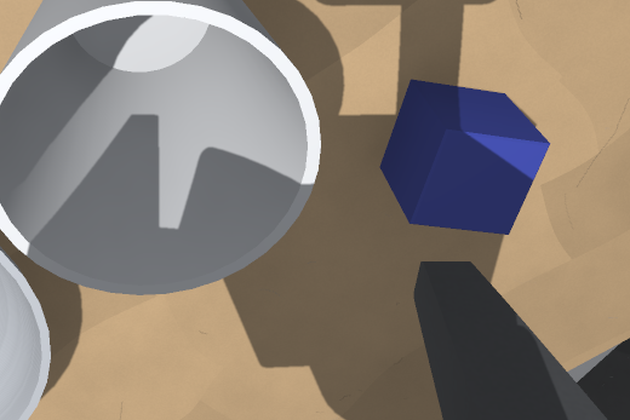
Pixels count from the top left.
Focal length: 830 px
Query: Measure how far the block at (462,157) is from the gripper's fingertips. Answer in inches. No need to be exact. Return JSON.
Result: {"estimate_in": 6}
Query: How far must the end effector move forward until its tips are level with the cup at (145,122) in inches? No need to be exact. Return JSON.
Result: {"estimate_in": 5}
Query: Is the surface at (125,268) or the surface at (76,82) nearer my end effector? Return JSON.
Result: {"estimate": "surface at (125,268)"}
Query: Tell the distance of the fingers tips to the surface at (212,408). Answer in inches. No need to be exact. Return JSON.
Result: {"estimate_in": 10}
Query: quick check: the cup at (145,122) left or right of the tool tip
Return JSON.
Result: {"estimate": "left"}
